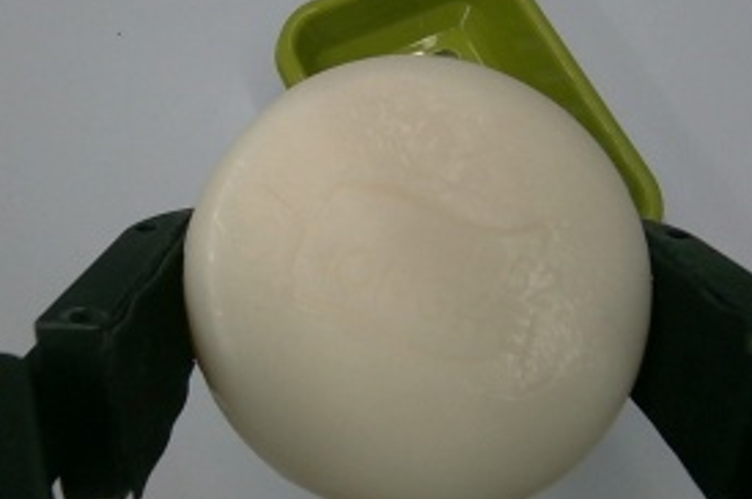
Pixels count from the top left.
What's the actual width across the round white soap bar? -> 5.8 centimetres.
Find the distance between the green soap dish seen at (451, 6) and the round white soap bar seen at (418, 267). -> 18.7 centimetres.
